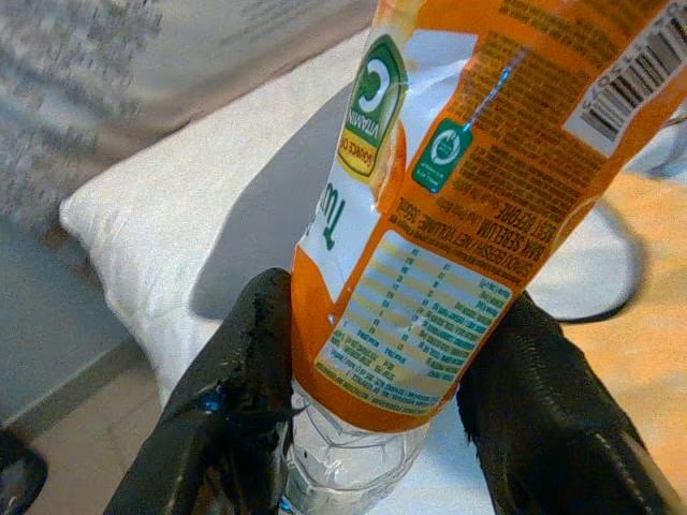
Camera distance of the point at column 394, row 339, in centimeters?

About 6.4 cm.

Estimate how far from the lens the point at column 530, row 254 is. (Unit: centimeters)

About 6.1 cm.

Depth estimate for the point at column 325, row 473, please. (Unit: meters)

About 0.092 m.

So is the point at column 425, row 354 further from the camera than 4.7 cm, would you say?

Yep.

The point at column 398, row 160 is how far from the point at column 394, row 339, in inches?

About 1.0 in.

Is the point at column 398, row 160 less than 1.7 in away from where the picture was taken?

Nope.

